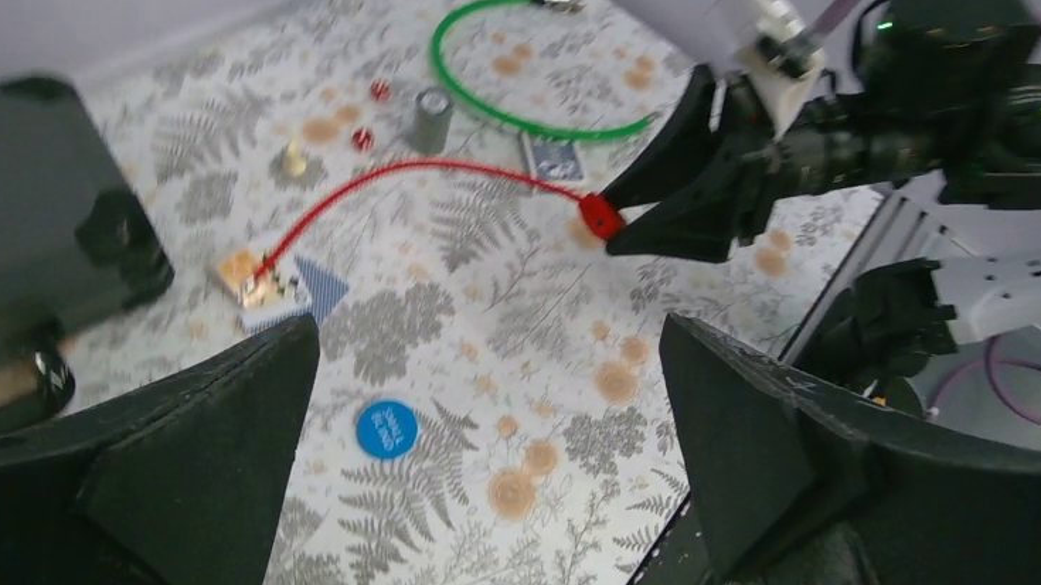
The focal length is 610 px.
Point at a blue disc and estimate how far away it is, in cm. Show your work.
Pixel: (385, 429)
Endpoints: (356, 436), (418, 423)
Span in the image = √((418 − 356)² + (436 − 423)²) = 63 px
True span ≈ 5.2 cm
Distance from the camera = focal length × true span / span in the image = 610 × 5.2 / 63 = 50.3 cm
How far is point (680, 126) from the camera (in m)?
0.38
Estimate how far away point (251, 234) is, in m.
0.59
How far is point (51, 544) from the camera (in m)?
0.06
